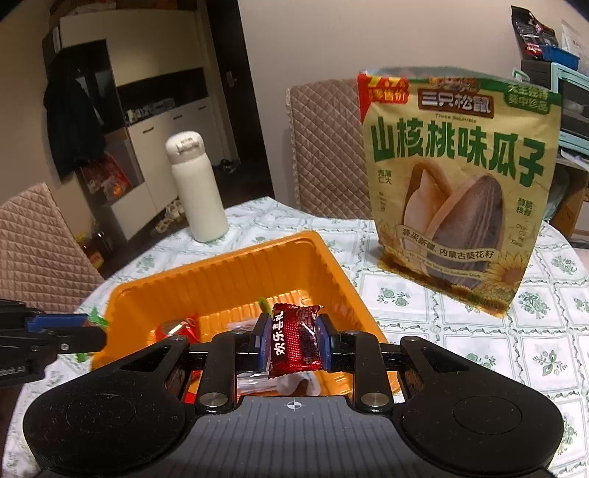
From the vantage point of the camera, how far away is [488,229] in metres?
0.217

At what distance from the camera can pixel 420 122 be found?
0.676ft

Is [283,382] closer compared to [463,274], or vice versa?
[283,382]

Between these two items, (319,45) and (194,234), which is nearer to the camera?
(194,234)

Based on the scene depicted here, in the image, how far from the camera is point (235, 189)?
251.0cm

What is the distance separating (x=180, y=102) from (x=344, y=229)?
102.67 inches

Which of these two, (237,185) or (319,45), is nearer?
(319,45)

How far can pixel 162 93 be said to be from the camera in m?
2.002

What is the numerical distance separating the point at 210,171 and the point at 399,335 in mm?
367

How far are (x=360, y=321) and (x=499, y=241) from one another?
0.528 ft

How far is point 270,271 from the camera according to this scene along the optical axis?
0.328 metres

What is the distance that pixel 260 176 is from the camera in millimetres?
2673

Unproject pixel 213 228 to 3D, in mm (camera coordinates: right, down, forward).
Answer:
(-140, -43, 459)

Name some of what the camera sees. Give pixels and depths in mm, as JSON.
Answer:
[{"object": "dark red candy", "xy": [295, 340], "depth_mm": 136}, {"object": "white bottle", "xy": [195, 188], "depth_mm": 412}]

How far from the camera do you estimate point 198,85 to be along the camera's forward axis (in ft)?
7.779

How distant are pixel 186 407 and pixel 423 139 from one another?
0.255m

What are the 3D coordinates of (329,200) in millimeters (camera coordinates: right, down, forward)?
(138, -212, 1068)

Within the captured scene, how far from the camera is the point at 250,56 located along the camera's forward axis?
98.9cm
